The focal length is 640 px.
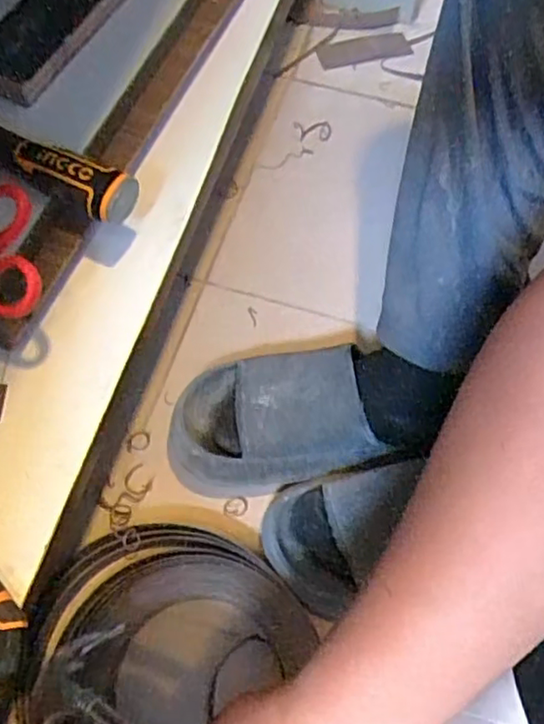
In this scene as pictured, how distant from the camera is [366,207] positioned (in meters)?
0.688

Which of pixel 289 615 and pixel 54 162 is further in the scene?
pixel 289 615

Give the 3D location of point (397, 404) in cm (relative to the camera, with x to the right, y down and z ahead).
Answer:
(9.6, 3.3, 49.1)

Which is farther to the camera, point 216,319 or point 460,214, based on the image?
point 216,319

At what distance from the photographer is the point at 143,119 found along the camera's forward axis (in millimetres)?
504

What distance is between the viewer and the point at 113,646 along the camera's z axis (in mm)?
482

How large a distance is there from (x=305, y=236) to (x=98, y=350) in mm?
297

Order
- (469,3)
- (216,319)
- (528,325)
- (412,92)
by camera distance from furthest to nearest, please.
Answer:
(412,92)
(216,319)
(469,3)
(528,325)

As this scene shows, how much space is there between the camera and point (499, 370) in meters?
0.266

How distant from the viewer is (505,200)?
1.466 feet

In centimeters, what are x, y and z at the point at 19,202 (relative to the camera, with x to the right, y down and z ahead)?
(-15.3, -9.7, 39.0)

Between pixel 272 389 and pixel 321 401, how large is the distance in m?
0.043

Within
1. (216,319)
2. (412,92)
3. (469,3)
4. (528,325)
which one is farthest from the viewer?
(412,92)

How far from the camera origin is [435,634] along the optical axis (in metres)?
0.267

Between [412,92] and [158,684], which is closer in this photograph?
[158,684]

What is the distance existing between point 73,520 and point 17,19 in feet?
1.488

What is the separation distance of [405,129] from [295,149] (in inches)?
4.83

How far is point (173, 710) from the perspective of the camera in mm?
479

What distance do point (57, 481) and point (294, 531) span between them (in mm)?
186

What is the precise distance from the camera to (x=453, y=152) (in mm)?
456

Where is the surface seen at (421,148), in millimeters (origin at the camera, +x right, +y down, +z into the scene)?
(111, -158, 480)

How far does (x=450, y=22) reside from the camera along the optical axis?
1.433ft

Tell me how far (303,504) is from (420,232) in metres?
0.227
